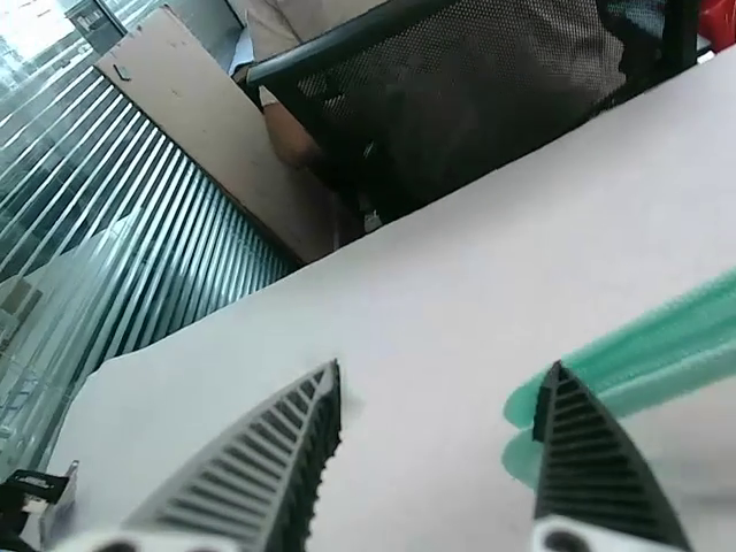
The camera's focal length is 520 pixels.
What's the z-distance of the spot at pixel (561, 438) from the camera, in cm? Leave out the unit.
10.6
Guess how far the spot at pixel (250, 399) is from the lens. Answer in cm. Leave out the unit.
39.7
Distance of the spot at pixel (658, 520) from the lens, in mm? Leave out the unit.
86
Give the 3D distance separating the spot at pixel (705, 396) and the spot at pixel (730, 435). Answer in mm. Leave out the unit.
22
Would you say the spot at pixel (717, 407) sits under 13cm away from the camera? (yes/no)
No.
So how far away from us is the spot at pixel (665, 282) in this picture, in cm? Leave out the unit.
30.8
